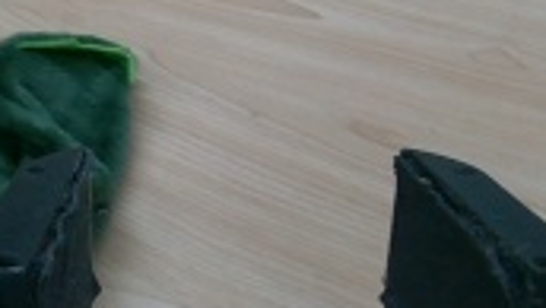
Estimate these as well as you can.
Question: Which is the far one, the point at <449, 144> or the point at <201, 293>?
Answer: point at <449, 144>

Question: Tell me if the point at <353, 61> is beyond 12 centimetres from the camera. (Y/N)
Answer: Y

Question: Please give distance of the point at <369, 115> from the point at <271, 138>. (in centimeters) Leave out the unit.
Answer: 3.8

Question: Is the camera more than 9.4 centimetres away from the point at <274, 214>? (Y/N)
Answer: Y

Question: What's the camera's distance to the point at <271, 138>? (in centimeters) Leave out the unit.
Answer: 25.7

Question: Based on this photo, what's the distance between the point at <201, 293> and the point at <274, 214>? (in centimeters) Leave out the unit.
Answer: 3.8

